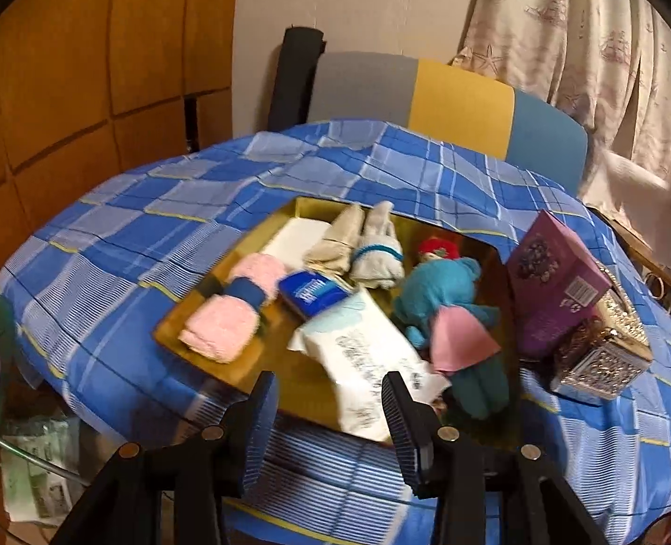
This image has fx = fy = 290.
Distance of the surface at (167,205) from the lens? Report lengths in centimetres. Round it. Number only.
46

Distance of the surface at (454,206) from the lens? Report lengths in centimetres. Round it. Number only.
51

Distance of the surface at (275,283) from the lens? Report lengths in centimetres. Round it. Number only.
27

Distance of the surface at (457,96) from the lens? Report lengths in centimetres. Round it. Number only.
83

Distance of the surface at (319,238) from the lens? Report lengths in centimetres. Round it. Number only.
35

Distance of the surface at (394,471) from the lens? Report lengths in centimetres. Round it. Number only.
17

